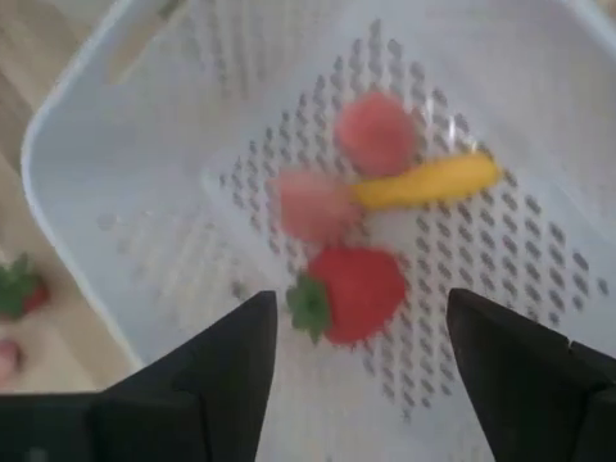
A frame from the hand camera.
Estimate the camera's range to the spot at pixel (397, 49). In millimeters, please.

179mm or so.

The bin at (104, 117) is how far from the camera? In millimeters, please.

The bin at (104, 117) sits about 147mm away.

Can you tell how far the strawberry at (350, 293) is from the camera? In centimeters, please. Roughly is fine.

I'd estimate 16cm.

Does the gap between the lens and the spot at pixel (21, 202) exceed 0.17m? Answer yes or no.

yes

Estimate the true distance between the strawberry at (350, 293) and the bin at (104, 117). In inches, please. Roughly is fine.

It's about 4in.

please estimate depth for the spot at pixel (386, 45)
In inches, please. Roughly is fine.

The depth is 7in.

